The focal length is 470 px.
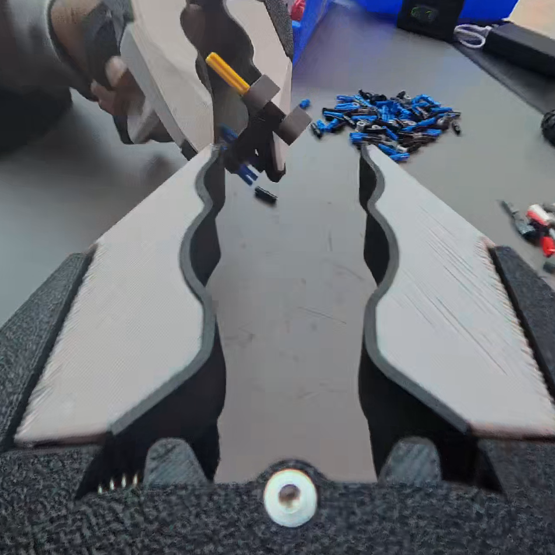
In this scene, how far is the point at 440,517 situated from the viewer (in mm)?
55

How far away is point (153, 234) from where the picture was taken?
3.85 inches

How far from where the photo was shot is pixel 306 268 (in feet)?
0.892

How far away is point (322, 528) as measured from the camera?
5.5cm

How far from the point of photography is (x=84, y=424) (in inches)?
2.71

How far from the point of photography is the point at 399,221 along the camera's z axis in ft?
0.326

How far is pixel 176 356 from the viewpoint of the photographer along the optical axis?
0.248ft

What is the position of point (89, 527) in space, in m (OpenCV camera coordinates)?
(-0.019, 0.025, 0.056)

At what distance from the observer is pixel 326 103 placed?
406 millimetres

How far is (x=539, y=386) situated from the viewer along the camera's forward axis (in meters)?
0.070
